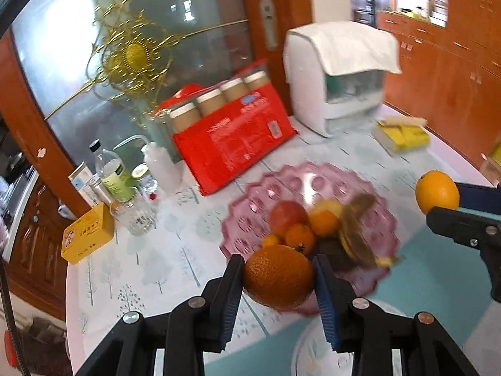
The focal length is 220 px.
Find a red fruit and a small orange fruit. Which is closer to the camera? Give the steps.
Red fruit: pixel (285, 215), depth ≈ 35.5 cm
Small orange fruit: pixel (299, 234), depth ≈ 31.8 cm
Depths: 31.8 < 35.5
Answer: small orange fruit
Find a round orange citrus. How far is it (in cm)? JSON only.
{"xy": [436, 190], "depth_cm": 11.5}
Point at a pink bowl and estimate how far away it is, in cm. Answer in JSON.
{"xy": [307, 183], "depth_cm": 42.6}
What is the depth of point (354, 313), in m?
0.071
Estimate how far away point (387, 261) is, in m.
0.270
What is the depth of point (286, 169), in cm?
42.0
